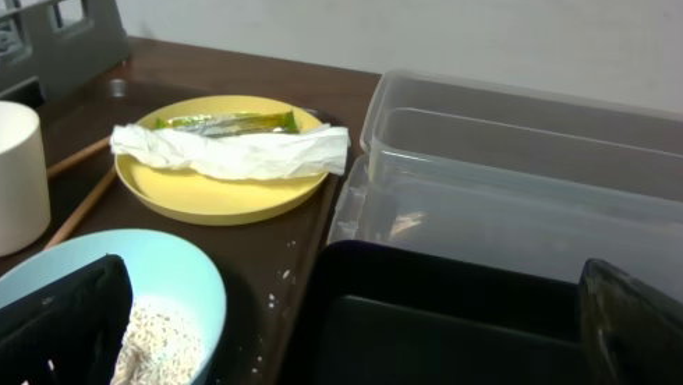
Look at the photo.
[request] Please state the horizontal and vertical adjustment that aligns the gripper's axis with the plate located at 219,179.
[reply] 0.109 meters to the left, 0.123 meters down
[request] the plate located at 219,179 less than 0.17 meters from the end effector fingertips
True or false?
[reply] False
